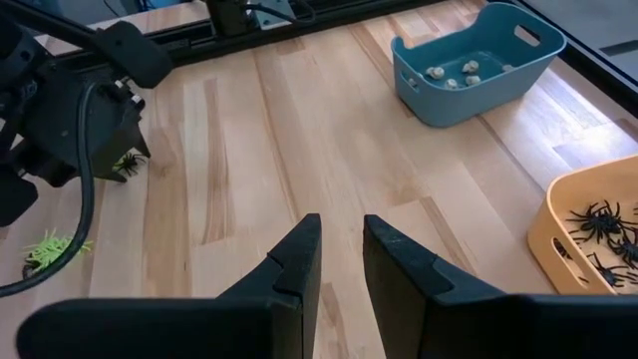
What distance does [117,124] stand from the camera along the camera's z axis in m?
0.22

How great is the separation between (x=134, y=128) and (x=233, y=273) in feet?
0.45

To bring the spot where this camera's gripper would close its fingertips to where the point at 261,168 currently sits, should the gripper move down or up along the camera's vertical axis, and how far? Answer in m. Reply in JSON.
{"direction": "up", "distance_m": 0.027}

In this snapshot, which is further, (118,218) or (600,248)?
(118,218)

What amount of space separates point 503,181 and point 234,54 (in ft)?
1.22

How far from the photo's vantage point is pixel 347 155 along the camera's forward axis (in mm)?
327

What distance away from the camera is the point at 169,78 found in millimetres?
434

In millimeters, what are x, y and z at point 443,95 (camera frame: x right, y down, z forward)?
(113, -73, 290)

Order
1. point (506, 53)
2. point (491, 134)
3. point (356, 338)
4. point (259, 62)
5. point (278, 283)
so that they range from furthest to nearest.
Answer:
point (259, 62) → point (506, 53) → point (491, 134) → point (356, 338) → point (278, 283)

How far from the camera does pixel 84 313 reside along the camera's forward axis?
34 millimetres

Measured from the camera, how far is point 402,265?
71 mm

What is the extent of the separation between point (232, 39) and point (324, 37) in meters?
0.13

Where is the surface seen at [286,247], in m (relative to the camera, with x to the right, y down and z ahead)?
(-0.007, 0.017, 0.079)

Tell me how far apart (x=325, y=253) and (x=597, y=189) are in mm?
216

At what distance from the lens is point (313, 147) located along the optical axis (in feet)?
1.11

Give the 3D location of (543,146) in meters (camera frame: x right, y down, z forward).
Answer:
(0.219, -0.030, 0.310)

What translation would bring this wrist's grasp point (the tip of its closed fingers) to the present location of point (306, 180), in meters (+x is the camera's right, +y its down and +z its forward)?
(-0.021, -0.015, 0.204)

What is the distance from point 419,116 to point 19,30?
328 mm

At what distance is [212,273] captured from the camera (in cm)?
26.8

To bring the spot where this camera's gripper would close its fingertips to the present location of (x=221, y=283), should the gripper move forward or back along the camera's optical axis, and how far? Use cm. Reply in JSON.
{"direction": "forward", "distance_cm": 15.3}

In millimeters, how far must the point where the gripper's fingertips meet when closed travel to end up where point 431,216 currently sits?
192

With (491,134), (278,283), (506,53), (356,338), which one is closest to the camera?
(278,283)

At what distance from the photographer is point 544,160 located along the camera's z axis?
0.30 m

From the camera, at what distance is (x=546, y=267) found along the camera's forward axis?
235 millimetres

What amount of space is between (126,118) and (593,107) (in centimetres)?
43.4

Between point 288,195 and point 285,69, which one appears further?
point 285,69

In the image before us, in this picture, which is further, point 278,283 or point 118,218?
point 118,218
